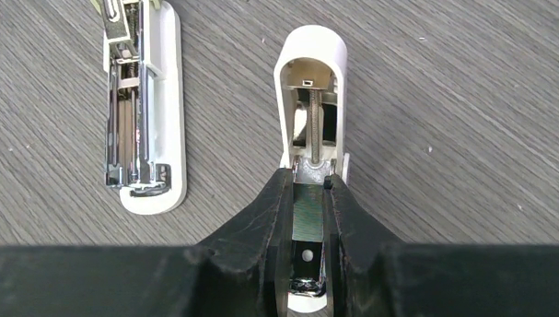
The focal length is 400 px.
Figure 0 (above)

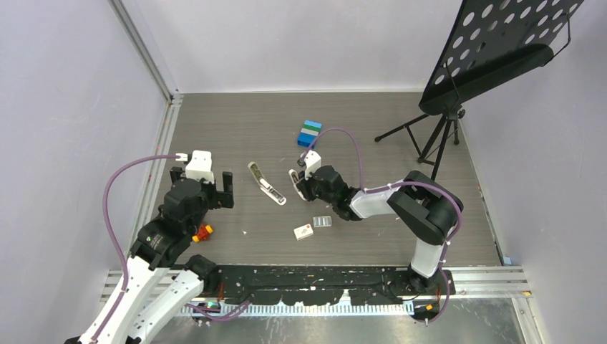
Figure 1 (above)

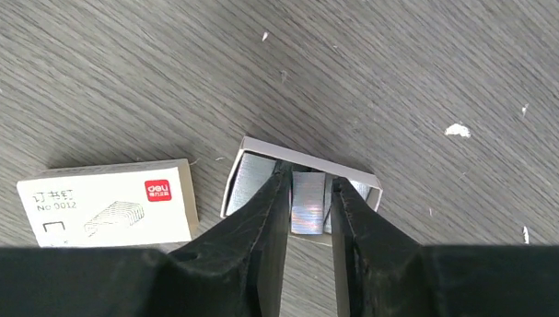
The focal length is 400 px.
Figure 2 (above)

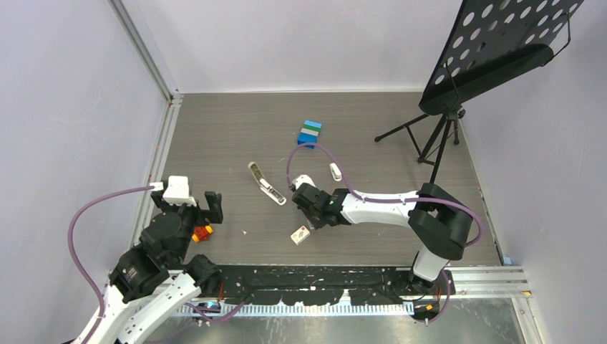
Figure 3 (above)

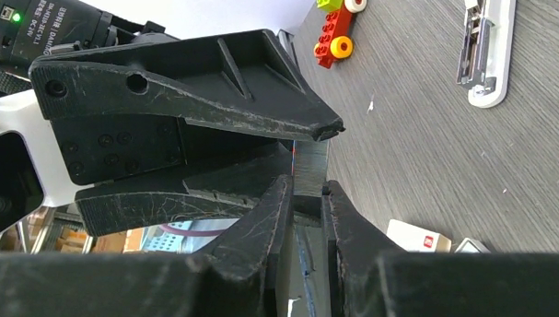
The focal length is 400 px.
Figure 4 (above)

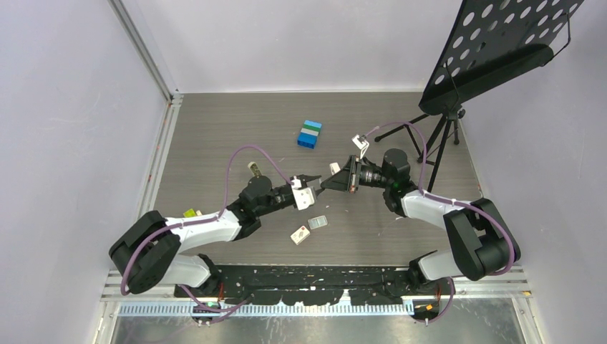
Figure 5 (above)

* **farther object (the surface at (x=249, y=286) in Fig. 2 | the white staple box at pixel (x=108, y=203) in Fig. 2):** The white staple box at pixel (x=108, y=203) in Fig. 2.
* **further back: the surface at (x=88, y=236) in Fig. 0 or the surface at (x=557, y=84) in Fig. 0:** The surface at (x=88, y=236) in Fig. 0.
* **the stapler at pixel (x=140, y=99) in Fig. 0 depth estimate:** 0.175 m.
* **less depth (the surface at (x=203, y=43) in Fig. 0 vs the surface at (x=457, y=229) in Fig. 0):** The surface at (x=457, y=229) in Fig. 0.
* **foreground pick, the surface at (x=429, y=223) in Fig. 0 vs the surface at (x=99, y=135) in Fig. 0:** The surface at (x=429, y=223) in Fig. 0.
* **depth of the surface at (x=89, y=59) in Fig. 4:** 0.166 m.
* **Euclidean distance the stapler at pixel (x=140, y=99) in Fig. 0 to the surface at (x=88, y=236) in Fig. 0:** 0.071 m.
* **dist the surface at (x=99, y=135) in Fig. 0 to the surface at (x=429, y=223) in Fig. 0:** 0.163 m.
